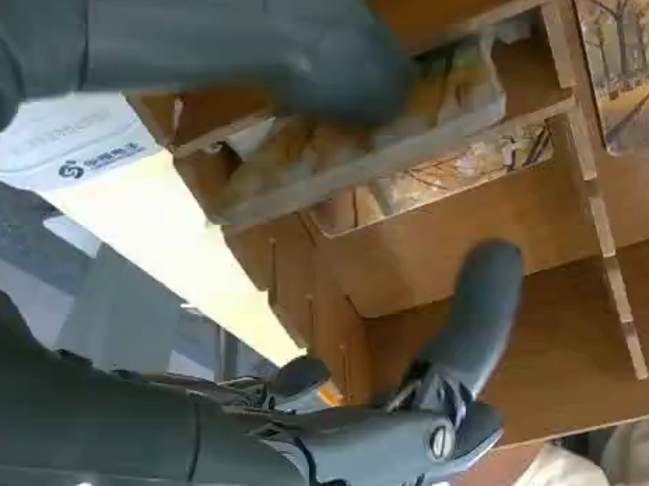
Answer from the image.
Query: So how far away from us is the spot at pixel [231, 187] in this picture? Use m.
Result: roughly 0.175 metres
Query: Who's closer to the camera, the spot at pixel [97, 134] or the spot at pixel [623, 126]?
Result: the spot at pixel [623, 126]
Query: Estimate, in the real 3D scene, the distance from the spot at pixel [596, 351] to the spot at pixel [623, 126]. Use m.
Result: roughly 0.077 metres
Query: Depth estimate for the spot at pixel [507, 380], please. Use m.
Result: roughly 0.214 metres
Query: Can you tell if the spot at pixel [638, 384] is more than 0.4 metres away from the camera?
Result: no
Query: Depth reading at the spot at pixel [596, 351]? Use m.
Result: roughly 0.203 metres
Query: What's the as-the-crow-flies distance from the spot at pixel [231, 187] to the spot at pixel [638, 384]? Use m.
Result: roughly 0.145 metres
Query: How far is the spot at pixel [507, 380] away from the spot at pixel [97, 134]? Use m.
Result: roughly 0.175 metres
